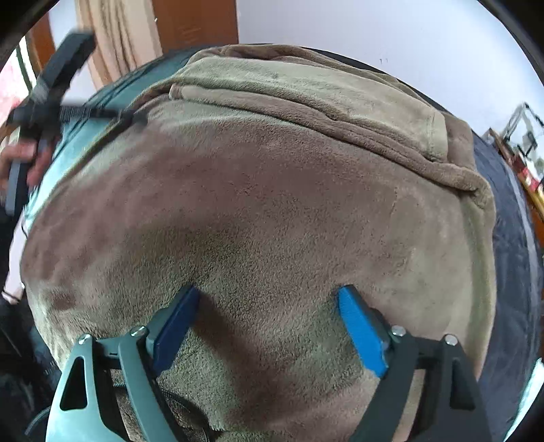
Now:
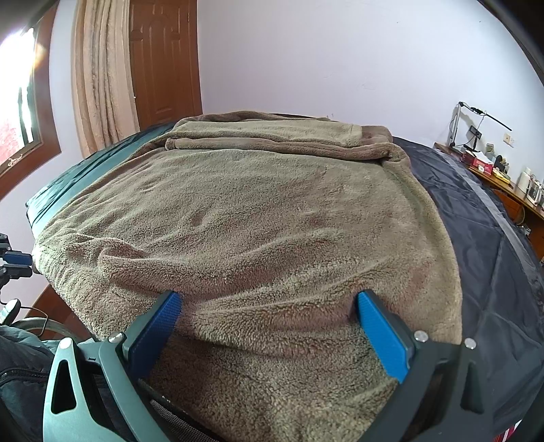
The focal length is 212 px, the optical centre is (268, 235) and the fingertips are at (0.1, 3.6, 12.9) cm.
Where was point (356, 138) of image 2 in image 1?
[441, 147]
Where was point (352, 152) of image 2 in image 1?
[434, 170]
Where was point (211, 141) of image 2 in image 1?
[230, 96]
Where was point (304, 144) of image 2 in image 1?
[371, 135]
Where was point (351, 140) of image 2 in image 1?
[435, 148]
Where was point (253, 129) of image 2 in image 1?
[295, 83]
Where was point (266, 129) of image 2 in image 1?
[314, 86]
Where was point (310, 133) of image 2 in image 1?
[378, 108]
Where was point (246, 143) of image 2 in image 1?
[282, 110]
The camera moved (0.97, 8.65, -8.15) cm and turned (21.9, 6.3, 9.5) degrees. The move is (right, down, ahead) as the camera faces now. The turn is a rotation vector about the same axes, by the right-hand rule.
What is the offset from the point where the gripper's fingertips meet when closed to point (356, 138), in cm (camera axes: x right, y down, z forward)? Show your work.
Same point in image 1: (441, 147)
Lens distortion: too large to triangulate
Depth by eye: about 26.9 cm
Right of the camera: about 13.1 cm
Down from the camera: about -14.2 cm
From the fingertips = (right, down, depth) - fingertips = (13.1, -14.2, 26.9) - (0.1, 3.6, 12.9) = (13.0, -17.8, 14.0) cm
Between the fingers? no
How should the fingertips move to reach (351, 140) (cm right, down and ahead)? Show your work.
Same point in image 1: (435, 148)
Lens distortion: too large to triangulate
Depth by eye: about 26.5 cm
Right of the camera: about 12.0 cm
Down from the camera: about -13.6 cm
From the fingertips = (right, down, depth) - fingertips = (12.0, -13.6, 26.5) - (0.1, 3.6, 12.9) = (11.9, -17.2, 13.6) cm
Between the fingers? no
